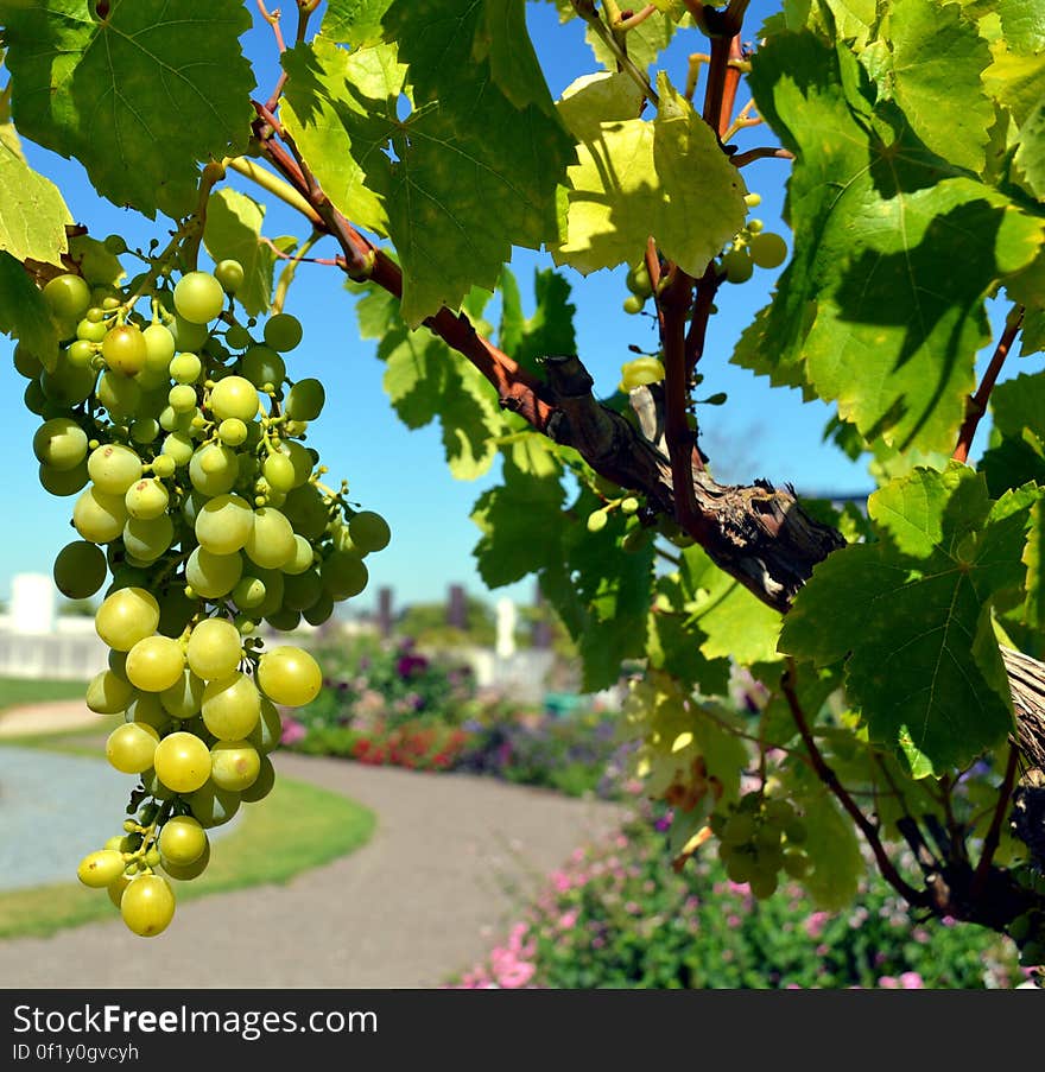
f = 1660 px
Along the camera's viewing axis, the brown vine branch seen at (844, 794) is 67.2 centimeters out.
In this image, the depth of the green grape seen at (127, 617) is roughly 48.9 centimeters.
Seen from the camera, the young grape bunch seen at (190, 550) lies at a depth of 50.7 centimeters.
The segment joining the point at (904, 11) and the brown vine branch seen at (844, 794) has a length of 31.6 centimeters.
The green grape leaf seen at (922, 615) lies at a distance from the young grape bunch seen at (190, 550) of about 22.9 centimeters.
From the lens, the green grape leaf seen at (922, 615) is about 52.4 centimeters away.
